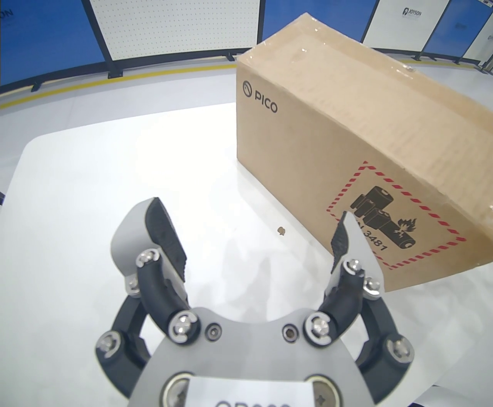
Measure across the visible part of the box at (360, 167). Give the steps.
Real size ≈ 22.5 cm
Opposite edges: (321, 243), (412, 69)
Apparent size = √((412 - 321)² + (243 - 69)²) = 196 px
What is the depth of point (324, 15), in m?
1.97
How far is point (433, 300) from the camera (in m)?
0.23
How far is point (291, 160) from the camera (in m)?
0.23
